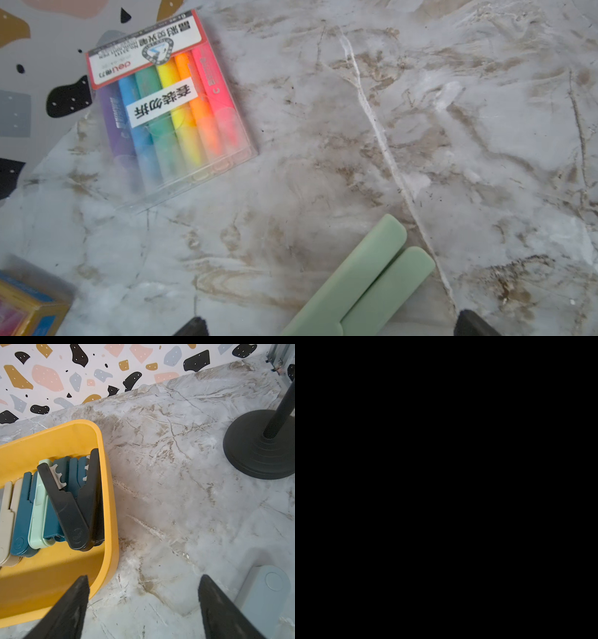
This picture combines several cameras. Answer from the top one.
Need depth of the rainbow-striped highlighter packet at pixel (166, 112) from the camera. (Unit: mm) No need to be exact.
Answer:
178
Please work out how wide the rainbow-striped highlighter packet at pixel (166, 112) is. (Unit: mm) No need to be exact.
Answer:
95
